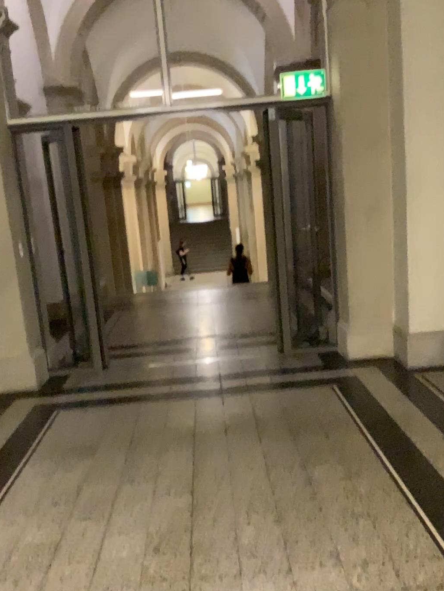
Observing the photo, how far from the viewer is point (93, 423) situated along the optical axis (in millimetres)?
4799

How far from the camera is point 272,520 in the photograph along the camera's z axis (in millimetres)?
3150

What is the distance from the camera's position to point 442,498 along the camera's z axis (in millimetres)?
3223

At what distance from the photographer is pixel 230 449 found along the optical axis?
4.11 meters

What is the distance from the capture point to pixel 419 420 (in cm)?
434

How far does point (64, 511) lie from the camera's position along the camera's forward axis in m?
3.43

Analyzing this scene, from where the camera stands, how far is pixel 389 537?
2914 mm

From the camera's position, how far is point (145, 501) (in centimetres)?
347
